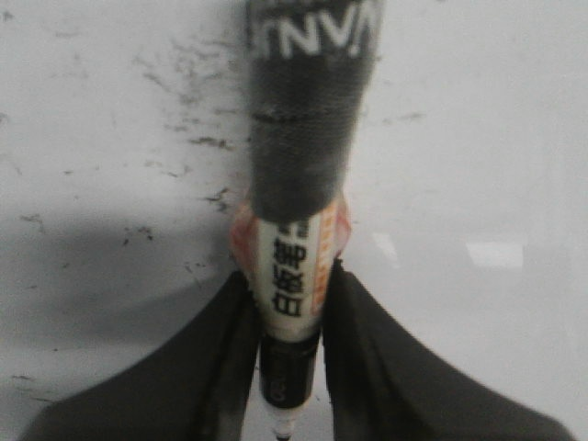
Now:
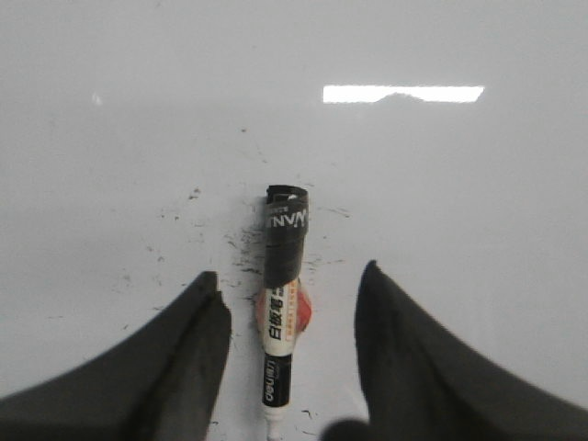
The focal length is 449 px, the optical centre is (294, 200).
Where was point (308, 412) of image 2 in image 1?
hidden
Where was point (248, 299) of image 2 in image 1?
[211, 200]
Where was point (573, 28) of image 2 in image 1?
out of view
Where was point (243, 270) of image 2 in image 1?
[192, 141]
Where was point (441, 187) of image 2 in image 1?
out of view
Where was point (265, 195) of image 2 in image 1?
out of view
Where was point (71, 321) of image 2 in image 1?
out of view
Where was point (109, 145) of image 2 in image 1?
out of view
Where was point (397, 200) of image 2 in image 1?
out of view
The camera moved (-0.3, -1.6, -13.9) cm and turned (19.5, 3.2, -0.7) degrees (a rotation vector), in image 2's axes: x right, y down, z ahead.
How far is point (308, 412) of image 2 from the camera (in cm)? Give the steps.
Same point in image 1: hidden, so can't triangulate
Estimated depth ≈ 27.2 cm
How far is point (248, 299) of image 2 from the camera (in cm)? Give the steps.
Same point in image 1: (211, 200)
Lens distortion: small
Without the rotation = (211, 200) rotated by (-19.5, -3.2, 0.7) degrees = (178, 359)
Disparity in x = 178 − 248 = -70 px
Pixels from centre = 178 − 294 = -116 px
Depth = (focal length × move right − pixels from centre × move ahead) ÷ disparity = (449 × (-0.3) − (-116) × (-13.9)) ÷ (-70) = (-134.7 − 1612.4) ÷ (-70) = -1747.1 ÷ (-70) = 25.0 cm
